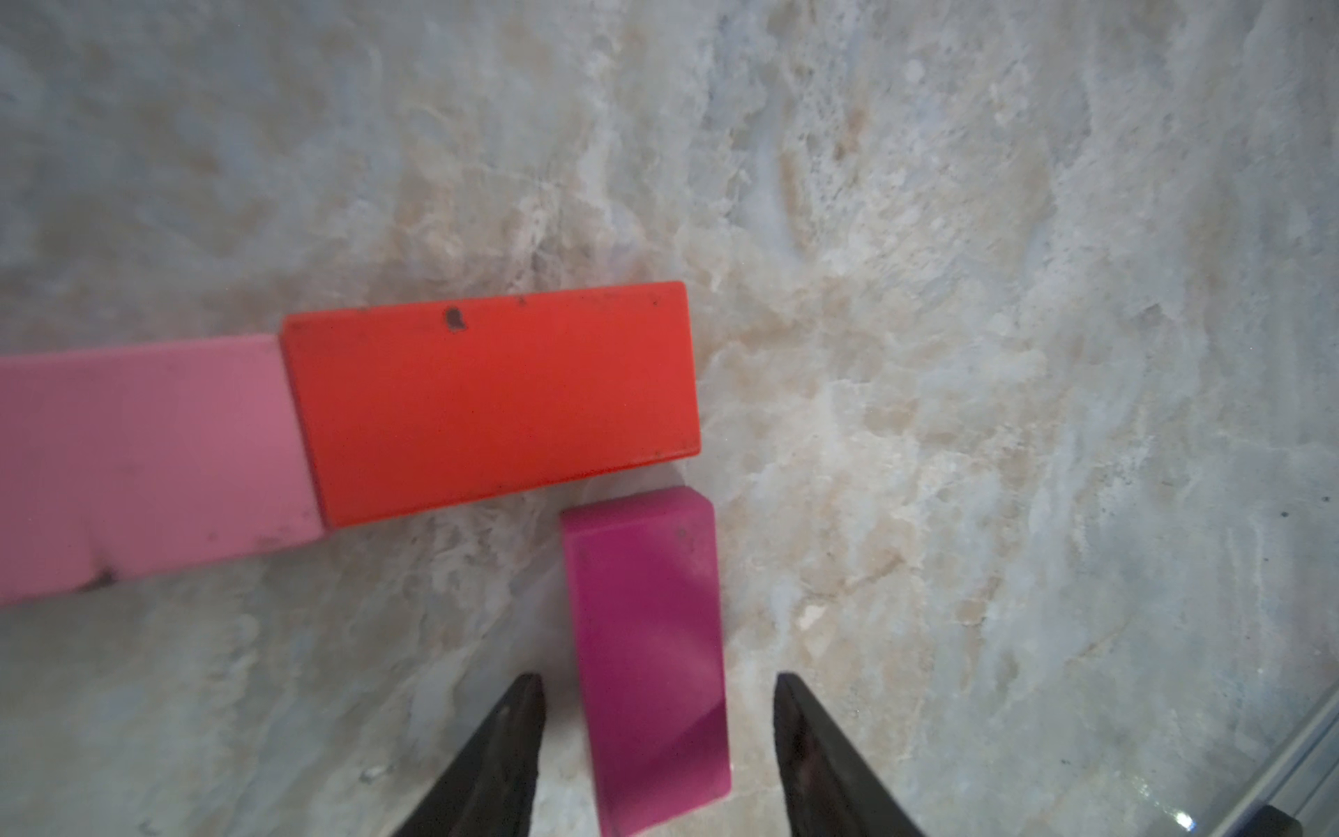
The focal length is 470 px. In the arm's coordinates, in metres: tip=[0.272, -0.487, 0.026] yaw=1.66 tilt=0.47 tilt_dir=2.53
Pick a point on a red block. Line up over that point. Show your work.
Red block: pixel (494, 397)
Spot straight below the gripper: (660, 691)
Gap right in the image ≈ -0.030 m
Gap up in the image ≈ 0.057 m
Image right, in the arm's axes = (cos(yaw), sin(yaw)) = (cos(1.66), sin(1.66)) = (-0.089, 0.996)
Image up, in the arm's axes = (-sin(yaw), cos(yaw)) = (-0.996, -0.089)
Move = gap right · image right + gap up · image up = -0.030 · (-0.089, 0.996) + 0.057 · (-0.996, -0.089) = (-0.054, -0.035) m
Target = tip + move = (0.272, -0.487) + (-0.054, -0.035) = (0.218, -0.522) m
Distance to move = √((-0.054)² + (-0.035)²) = 0.064 m
Lined up already (within 0.02 m)? 0.064 ≥ 0.02, so no
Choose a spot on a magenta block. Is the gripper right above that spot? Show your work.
Magenta block: pixel (641, 579)
Spot straight below the gripper: (660, 691)
Gap right in the image ≈ -0.005 m
Gap up in the image ≈ 0.024 m
Image right, in the arm's axes = (cos(yaw), sin(yaw)) = (cos(1.66), sin(1.66)) = (-0.089, 0.996)
Image up, in the arm's axes = (-sin(yaw), cos(yaw)) = (-0.996, -0.089)
Move = gap right · image right + gap up · image up = -0.005 · (-0.089, 0.996) + 0.024 · (-0.996, -0.089) = (-0.023, -0.007) m
Target = tip + move = (0.272, -0.487) + (-0.023, -0.007) = (0.249, -0.494) m
Distance to move = √((-0.023)² + (-0.007)²) = 0.024 m
Lined up (within 0.02 m)? 0.024 ≥ 0.02, so no
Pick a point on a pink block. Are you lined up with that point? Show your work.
Pink block: pixel (146, 464)
Spot straight below the gripper: (660, 691)
Gap right in the image ≈ -0.076 m
Gap up in the image ≈ 0.048 m
Image right, in the arm's axes = (cos(yaw), sin(yaw)) = (cos(1.66), sin(1.66)) = (-0.089, 0.996)
Image up, in the arm's axes = (-sin(yaw), cos(yaw)) = (-0.996, -0.089)
Move = gap right · image right + gap up · image up = -0.076 · (-0.089, 0.996) + 0.048 · (-0.996, -0.089) = (-0.041, -0.080) m
Target = tip + move = (0.272, -0.487) + (-0.041, -0.080) = (0.231, -0.567) m
Distance to move = √((-0.041)² + (-0.080)²) = 0.090 m
Lined up (within 0.02 m)? 0.090 ≥ 0.02, so no
